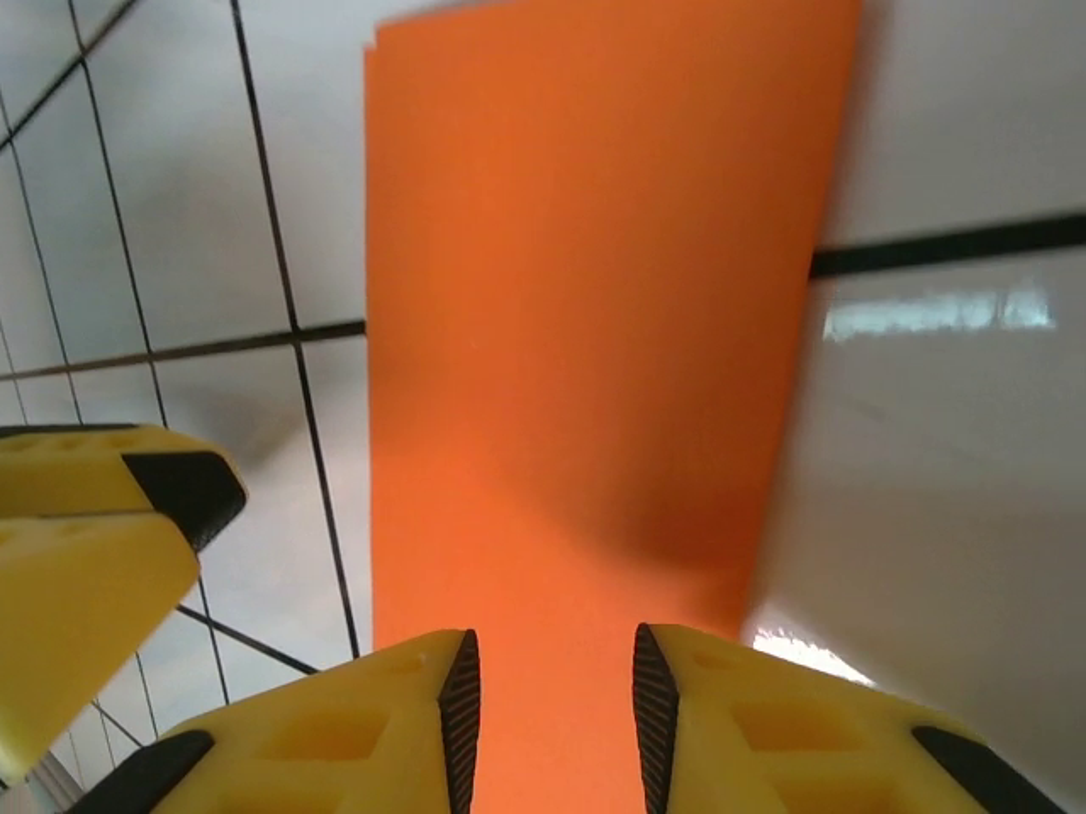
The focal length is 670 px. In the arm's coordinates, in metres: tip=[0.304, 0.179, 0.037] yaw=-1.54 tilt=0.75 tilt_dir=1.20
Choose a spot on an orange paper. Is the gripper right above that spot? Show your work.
Orange paper: pixel (598, 173)
Where the gripper would land: (654, 595)
Error right in the image ≈ -0.009 m
Error up in the image ≈ 0.068 m
Image right, in the arm's axes = (cos(yaw), sin(yaw)) = (cos(-1.54), sin(-1.54)) = (0.031, -1.000)
Image up, in the arm's axes = (-sin(yaw), cos(yaw)) = (1.000, 0.031)
Move = error right × image right + error up × image up = -0.009 × (0.031, -1.000) + 0.068 × (1.000, 0.031) = (0.068, 0.011) m
New position = tip + move = (0.304, 0.179) + (0.068, 0.011) = (0.372, 0.190) m
Distance to move = √(0.068² + 0.011²) = 0.069 m
Lined up (within 0.02 m)? 0.069 ≥ 0.02, so no
